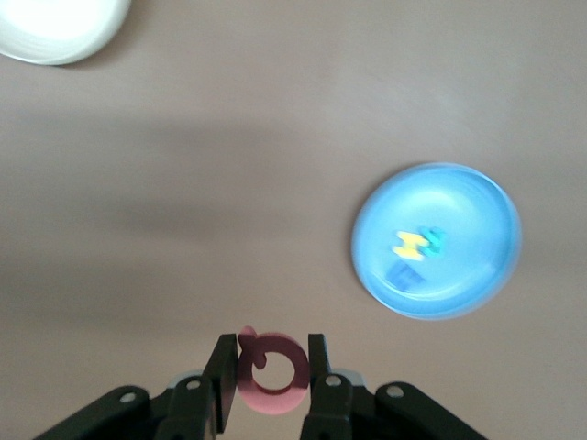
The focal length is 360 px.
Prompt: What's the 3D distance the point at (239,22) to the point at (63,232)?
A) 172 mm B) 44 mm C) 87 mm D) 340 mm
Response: D) 340 mm

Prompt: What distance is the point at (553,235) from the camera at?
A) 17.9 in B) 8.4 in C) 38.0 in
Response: A) 17.9 in

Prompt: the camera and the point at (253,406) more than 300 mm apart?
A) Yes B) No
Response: B) No

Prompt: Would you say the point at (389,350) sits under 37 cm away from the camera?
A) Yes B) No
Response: B) No

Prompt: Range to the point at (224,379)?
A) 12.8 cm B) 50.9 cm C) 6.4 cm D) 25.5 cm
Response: A) 12.8 cm

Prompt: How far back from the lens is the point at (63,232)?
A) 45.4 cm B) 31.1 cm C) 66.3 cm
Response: A) 45.4 cm

